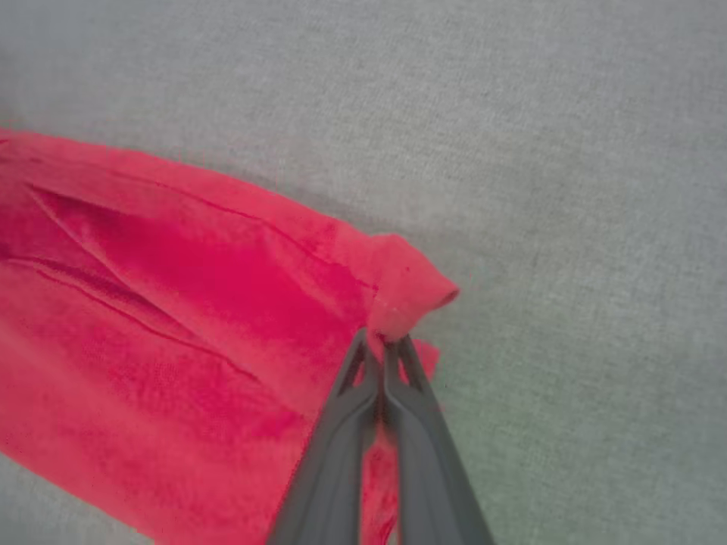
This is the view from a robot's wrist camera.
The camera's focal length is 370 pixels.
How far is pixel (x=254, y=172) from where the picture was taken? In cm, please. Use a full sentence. The camera is separated from pixel (x=254, y=172) by 19.5 cm.
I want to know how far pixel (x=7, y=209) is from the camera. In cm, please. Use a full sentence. Pixel (x=7, y=209) appears at a camera distance of 18.9 cm.
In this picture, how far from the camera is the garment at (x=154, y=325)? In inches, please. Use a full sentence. The garment at (x=154, y=325) sits 6.7 in from the camera.
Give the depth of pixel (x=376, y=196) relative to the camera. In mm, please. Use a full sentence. Pixel (x=376, y=196) is at a depth of 183 mm.
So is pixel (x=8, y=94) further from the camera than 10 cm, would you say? Yes
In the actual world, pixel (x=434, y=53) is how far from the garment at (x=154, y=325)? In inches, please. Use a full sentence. The actual distance between pixel (x=434, y=53) and the garment at (x=154, y=325) is close to 7.9 in.
